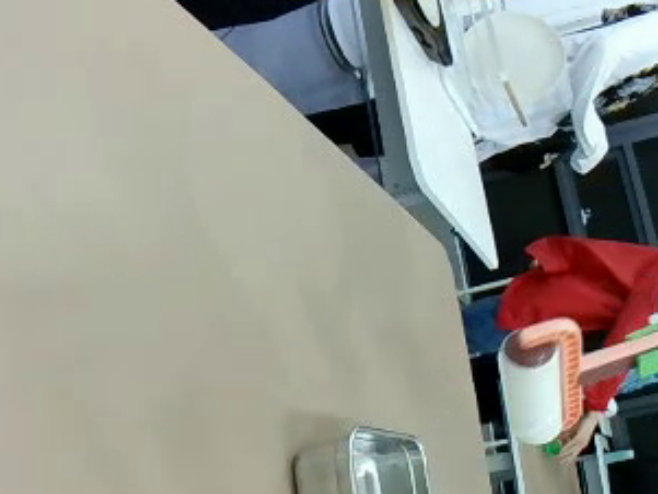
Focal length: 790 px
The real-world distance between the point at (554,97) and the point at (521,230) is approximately 317 cm.
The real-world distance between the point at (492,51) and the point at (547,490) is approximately 132 cm.
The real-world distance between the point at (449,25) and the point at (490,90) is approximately 18 cm.
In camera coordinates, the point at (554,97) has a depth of 194 cm.
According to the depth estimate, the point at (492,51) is 177 cm from the camera.
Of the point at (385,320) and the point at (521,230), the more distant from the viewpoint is the point at (521,230).
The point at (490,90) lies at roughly 181 cm from the camera.
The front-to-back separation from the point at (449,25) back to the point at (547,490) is 49 cm.
